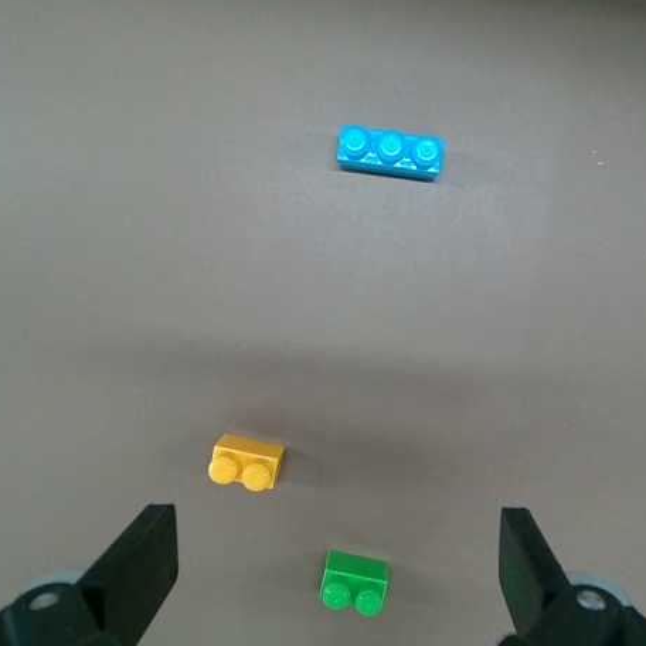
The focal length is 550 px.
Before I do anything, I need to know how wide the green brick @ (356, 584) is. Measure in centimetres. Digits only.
6.5

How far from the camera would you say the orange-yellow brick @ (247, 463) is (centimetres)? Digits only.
51.8

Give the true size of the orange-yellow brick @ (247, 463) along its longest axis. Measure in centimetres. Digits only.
6.5

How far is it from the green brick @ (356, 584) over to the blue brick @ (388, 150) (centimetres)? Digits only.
40.9

